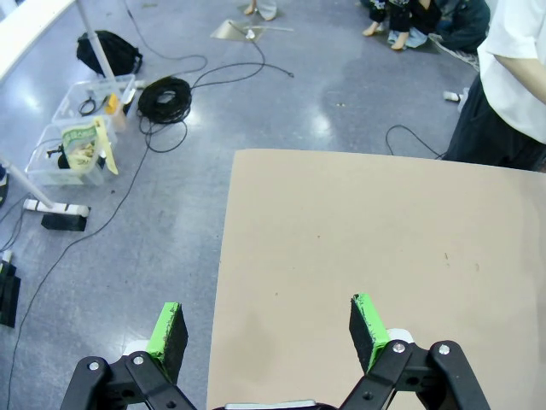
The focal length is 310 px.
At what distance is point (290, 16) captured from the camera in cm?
223.3

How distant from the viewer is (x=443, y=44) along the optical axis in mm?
2024

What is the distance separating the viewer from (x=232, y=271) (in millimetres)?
417

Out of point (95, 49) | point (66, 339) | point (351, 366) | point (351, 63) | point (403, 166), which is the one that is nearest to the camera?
point (351, 366)

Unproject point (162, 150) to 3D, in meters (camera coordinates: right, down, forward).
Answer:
(-0.575, -0.336, 1.624)

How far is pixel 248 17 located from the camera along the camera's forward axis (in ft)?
7.371

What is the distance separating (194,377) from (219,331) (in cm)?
92.7

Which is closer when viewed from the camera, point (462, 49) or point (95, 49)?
point (95, 49)

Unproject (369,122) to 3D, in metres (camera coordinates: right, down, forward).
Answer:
(0.583, -0.503, 1.635)

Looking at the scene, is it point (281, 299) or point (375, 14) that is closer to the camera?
point (281, 299)

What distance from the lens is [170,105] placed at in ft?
5.693

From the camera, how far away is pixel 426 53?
1.984 m

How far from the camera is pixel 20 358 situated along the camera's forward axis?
1.129 meters

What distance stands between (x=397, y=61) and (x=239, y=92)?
117.4cm

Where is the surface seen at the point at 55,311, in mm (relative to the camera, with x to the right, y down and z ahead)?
(-1063, 502, 1252)

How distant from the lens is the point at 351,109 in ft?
5.529

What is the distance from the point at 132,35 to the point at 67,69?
25.89 inches

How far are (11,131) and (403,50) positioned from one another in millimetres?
3168

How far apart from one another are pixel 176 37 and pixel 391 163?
232.9cm

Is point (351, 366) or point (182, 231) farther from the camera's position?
point (182, 231)

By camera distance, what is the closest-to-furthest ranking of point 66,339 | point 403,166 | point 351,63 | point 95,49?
point 403,166 < point 66,339 < point 95,49 < point 351,63

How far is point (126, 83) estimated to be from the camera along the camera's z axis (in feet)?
5.733

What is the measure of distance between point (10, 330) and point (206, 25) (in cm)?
258.9
